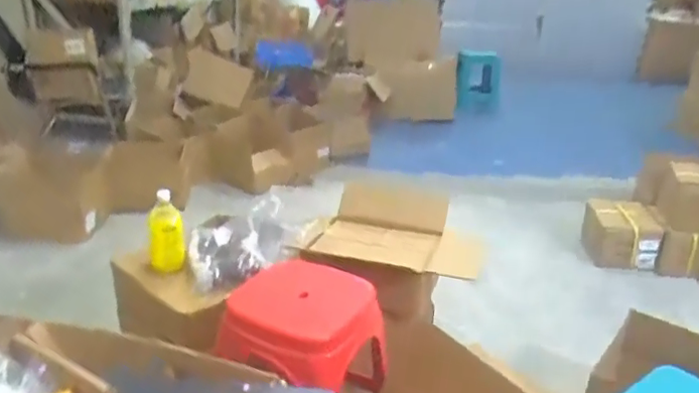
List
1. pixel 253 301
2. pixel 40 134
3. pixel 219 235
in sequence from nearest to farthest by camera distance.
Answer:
pixel 253 301, pixel 219 235, pixel 40 134

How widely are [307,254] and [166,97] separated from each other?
174.2 centimetres

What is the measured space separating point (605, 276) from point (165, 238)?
146.6cm

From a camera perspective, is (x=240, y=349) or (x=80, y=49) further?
(x=80, y=49)

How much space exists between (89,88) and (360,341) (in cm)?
185.9

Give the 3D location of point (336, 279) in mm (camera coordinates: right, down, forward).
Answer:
(-28, 185, 1265)

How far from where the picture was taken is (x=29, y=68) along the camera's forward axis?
2407mm

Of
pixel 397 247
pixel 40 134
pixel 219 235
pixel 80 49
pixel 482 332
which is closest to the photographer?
pixel 219 235

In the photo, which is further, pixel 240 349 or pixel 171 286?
pixel 171 286

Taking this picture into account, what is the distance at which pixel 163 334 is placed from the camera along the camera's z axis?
1.258m

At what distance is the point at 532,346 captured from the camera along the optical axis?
185.9cm

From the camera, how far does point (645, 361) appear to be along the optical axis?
51.67 inches

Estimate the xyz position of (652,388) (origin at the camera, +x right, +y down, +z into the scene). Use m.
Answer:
(0.514, 0.326, 0.965)

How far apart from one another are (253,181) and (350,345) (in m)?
1.431

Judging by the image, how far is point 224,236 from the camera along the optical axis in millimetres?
1424

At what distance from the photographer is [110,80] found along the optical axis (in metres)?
2.553

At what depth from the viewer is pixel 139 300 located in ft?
4.321

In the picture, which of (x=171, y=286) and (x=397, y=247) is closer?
(x=171, y=286)

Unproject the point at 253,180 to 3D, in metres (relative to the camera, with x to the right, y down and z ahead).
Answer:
(-0.432, -0.070, 2.550)

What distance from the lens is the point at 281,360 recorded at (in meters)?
1.113

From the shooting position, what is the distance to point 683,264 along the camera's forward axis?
2090 mm

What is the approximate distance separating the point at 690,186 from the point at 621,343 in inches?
33.74

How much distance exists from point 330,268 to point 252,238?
307mm
